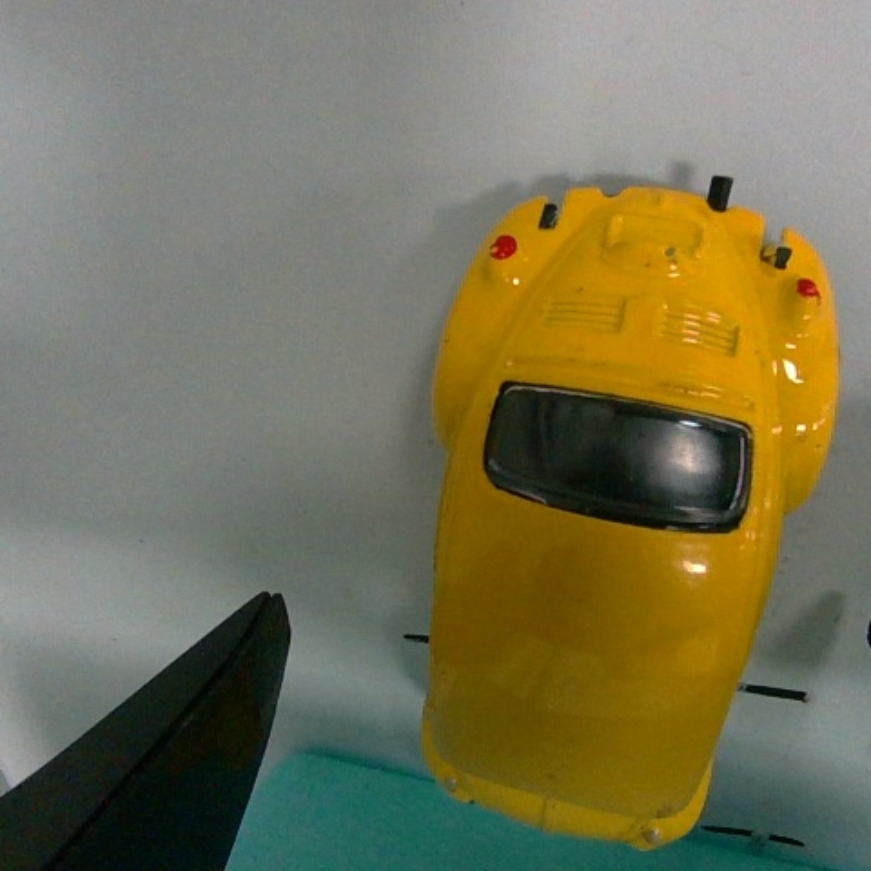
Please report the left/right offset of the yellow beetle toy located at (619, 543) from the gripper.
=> right: 0.003 m
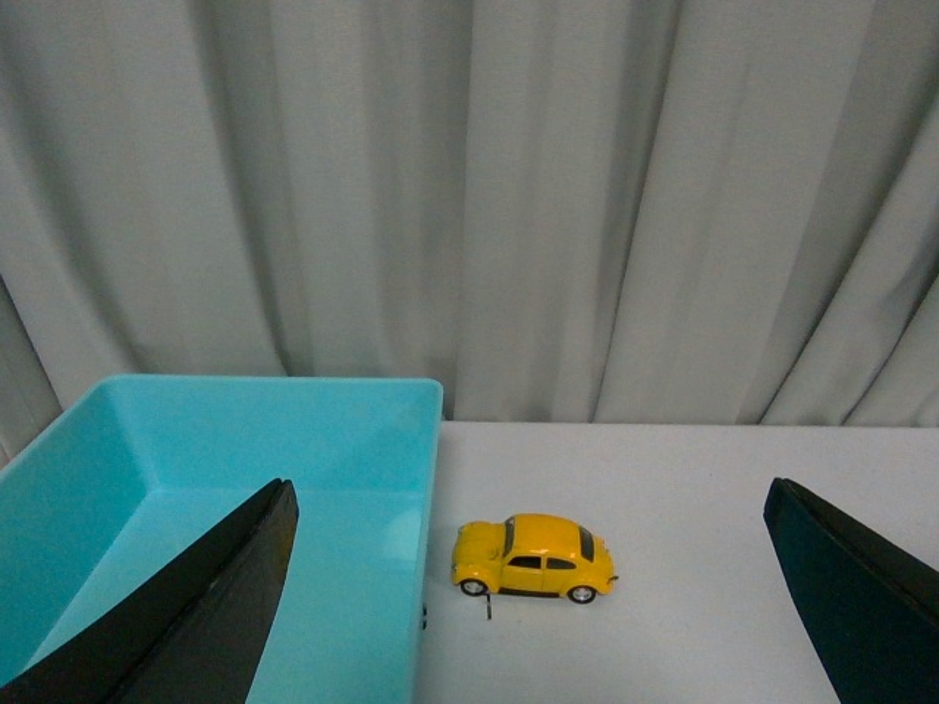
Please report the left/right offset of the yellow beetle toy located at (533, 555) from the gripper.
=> right: 0.031 m
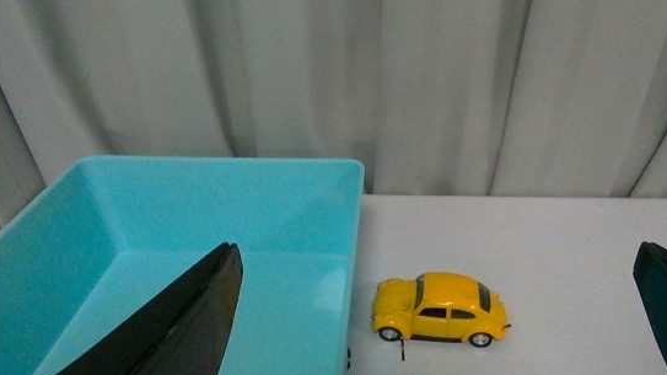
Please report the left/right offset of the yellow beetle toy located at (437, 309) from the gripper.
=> right: 0.030 m
